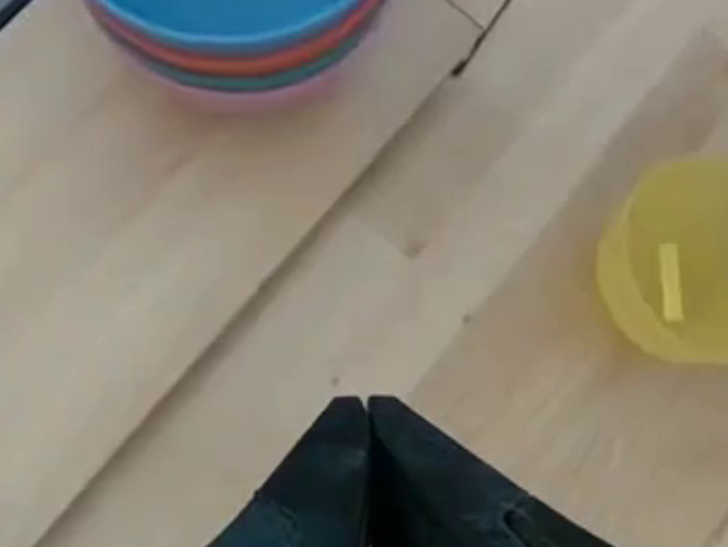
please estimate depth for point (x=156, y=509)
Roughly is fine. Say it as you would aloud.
forty-one centimetres
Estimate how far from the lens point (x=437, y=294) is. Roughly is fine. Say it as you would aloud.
forty-six centimetres
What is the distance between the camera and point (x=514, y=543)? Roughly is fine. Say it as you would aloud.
six centimetres
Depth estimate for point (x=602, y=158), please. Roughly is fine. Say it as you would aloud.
fifty centimetres
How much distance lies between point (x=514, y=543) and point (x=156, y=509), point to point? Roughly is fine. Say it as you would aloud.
thirty-eight centimetres
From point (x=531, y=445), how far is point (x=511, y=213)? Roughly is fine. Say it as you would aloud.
fourteen centimetres
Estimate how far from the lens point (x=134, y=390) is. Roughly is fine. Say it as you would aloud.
thirty-eight centimetres
